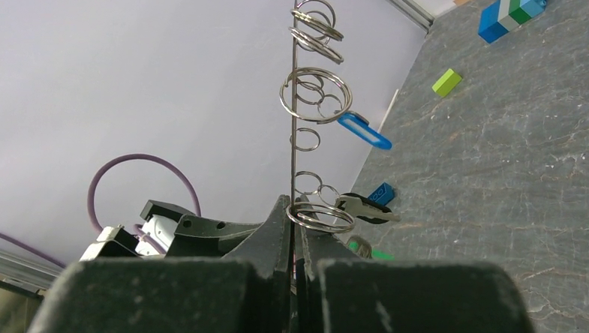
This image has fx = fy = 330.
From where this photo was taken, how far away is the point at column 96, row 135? Estimated at 72.7 centimeters.
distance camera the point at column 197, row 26 It's 76.6 centimeters away.
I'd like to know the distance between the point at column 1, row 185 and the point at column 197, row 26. About 54.5 centimeters.
